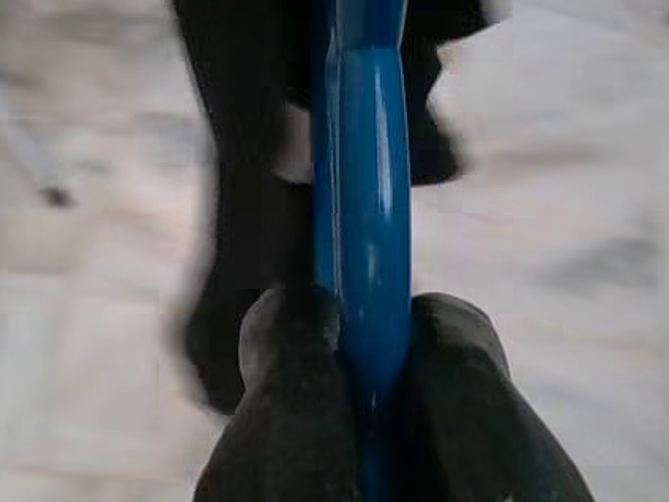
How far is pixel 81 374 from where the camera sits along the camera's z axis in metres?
0.85

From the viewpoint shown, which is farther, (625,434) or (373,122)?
(625,434)

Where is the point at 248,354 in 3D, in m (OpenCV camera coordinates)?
(-0.011, 0.013, 0.079)

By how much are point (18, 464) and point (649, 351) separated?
0.85m

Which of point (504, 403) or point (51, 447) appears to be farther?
point (51, 447)

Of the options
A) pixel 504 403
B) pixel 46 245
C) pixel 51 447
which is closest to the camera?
pixel 504 403

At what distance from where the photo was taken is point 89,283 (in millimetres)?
914

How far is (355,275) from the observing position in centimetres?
8.1

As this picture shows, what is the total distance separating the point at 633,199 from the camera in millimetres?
977

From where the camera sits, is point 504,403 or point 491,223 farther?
point 491,223

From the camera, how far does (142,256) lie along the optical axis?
0.94 metres

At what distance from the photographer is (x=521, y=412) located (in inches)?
2.55

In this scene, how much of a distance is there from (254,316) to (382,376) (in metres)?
0.02

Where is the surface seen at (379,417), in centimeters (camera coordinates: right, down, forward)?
(0.5, 2.0, 7.6)

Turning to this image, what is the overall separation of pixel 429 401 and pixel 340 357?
0.049 feet

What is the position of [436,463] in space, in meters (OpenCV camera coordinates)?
(0.010, 0.020, 0.061)

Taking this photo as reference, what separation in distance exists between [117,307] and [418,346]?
879 mm

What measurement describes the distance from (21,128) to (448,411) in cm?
99.5

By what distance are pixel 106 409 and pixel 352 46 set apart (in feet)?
2.75

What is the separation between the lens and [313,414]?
62mm

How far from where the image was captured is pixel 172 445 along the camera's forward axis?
810mm

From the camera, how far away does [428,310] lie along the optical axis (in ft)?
0.28

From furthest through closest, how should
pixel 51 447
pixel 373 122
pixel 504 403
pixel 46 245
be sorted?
1. pixel 46 245
2. pixel 51 447
3. pixel 373 122
4. pixel 504 403
